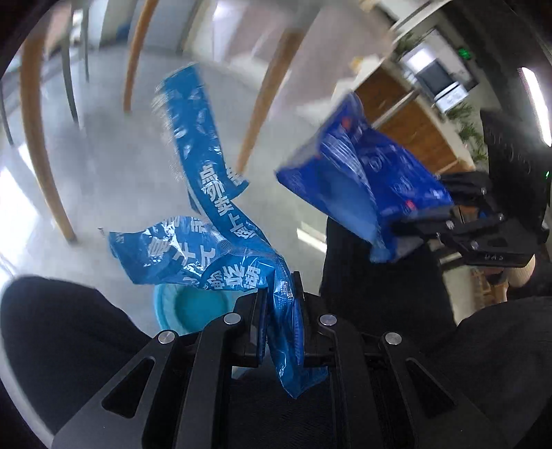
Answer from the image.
From where this photo was taken, how far away is pixel (147,164)? Answer in a sentence.

It's 67cm away.

From where this photo was taken, how far away is pixel (125,146)? Answer in a sentence.

It's 64cm away.

From where this photo was taken, how far away is pixel (250,346)? Answer in a sentence.

It's 7cm away.

